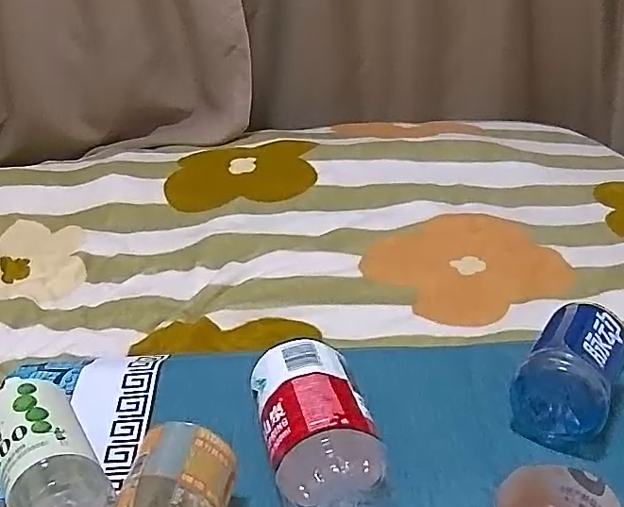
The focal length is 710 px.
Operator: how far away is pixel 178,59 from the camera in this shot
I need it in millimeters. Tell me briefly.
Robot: Pixel 178,59 is at a depth of 1321 mm.
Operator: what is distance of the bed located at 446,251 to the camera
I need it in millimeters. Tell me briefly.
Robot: The z-distance from the camera to the bed located at 446,251 is 951 mm.
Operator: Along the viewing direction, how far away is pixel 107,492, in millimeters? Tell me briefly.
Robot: Pixel 107,492 has a depth from the camera of 357 mm.
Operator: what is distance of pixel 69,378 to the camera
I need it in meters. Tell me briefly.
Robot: Seen from the camera, pixel 69,378 lies at a depth of 0.489 m.
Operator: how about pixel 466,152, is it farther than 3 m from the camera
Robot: Nope.
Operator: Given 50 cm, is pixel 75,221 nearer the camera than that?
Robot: Nope.
